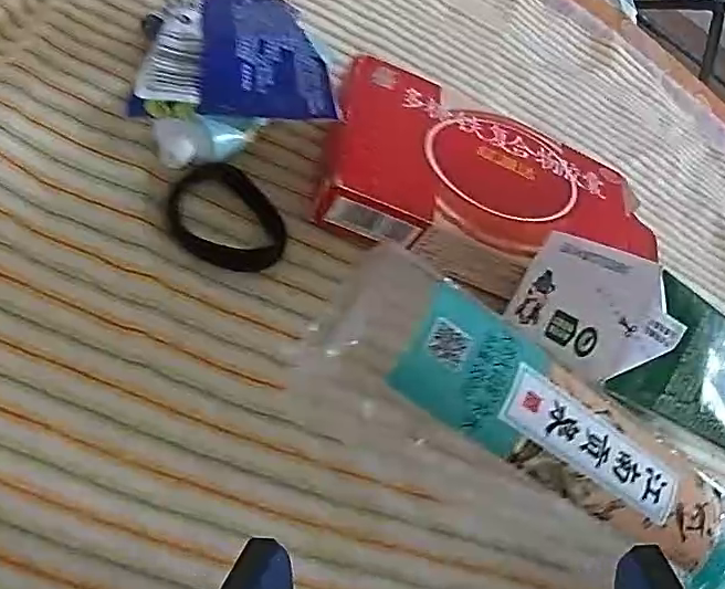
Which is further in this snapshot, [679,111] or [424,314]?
[679,111]

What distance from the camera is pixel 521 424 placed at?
16.5 cm

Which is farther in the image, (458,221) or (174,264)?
(458,221)

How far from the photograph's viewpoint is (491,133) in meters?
0.267

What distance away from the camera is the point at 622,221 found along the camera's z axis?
281 millimetres

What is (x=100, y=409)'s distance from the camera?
0.173 m

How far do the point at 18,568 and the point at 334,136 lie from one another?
168 mm

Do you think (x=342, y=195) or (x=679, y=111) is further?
(x=679, y=111)

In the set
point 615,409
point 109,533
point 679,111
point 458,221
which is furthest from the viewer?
point 679,111

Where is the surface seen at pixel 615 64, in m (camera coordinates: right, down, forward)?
(0.165, -0.161, 0.423)

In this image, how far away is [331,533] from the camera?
0.603 feet

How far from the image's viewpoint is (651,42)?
546mm

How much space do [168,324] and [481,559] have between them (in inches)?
4.71

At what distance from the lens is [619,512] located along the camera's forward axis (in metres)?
0.172

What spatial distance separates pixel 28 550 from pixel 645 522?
167 mm

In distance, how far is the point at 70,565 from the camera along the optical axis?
5.90 inches

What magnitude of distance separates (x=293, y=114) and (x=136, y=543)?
5.13 inches

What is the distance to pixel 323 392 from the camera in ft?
0.674

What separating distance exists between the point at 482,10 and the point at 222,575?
1.093 feet

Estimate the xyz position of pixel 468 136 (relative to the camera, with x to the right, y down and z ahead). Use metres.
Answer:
(0.040, -0.062, 0.259)

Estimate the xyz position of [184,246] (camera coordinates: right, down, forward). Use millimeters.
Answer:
(-56, -16, 209)

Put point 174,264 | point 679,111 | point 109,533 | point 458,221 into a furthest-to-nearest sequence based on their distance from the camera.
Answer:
point 679,111
point 458,221
point 174,264
point 109,533

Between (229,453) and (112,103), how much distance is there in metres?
0.129
